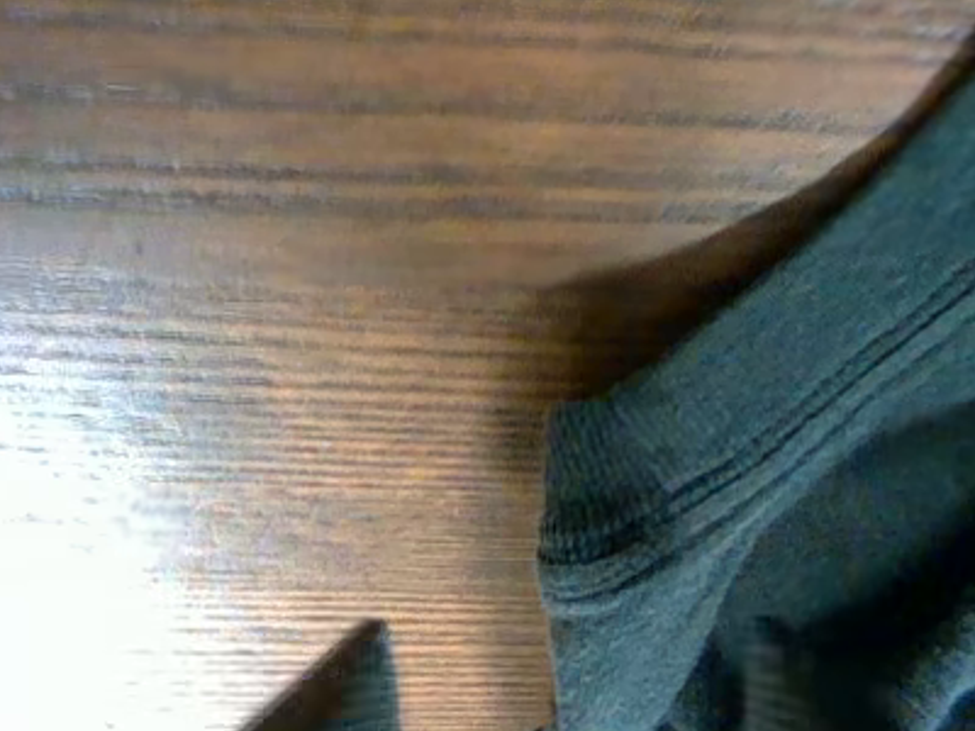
The separation between the fingertips and the garment seen at 946,561 measures 66 mm.
